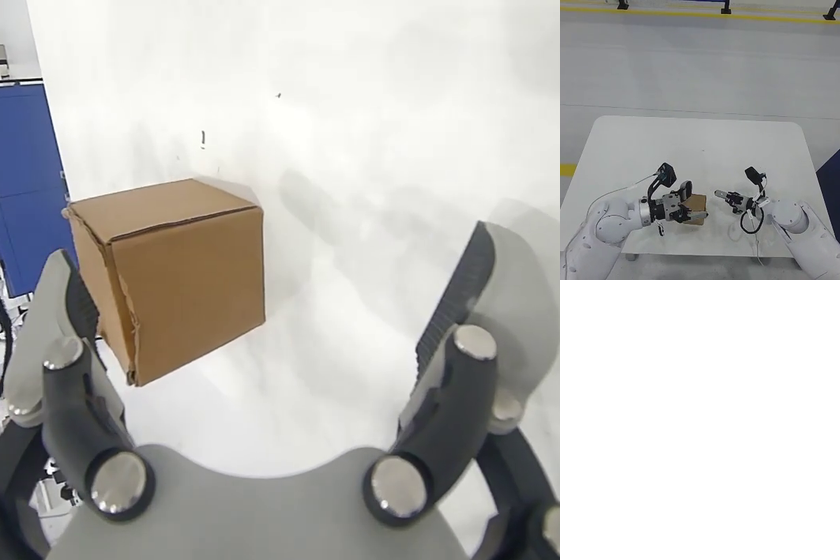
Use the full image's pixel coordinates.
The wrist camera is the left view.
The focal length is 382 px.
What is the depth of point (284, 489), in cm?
5.9
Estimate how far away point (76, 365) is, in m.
0.082
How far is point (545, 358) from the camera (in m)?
0.076
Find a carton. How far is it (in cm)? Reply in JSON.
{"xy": [178, 280], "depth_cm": 18.5}
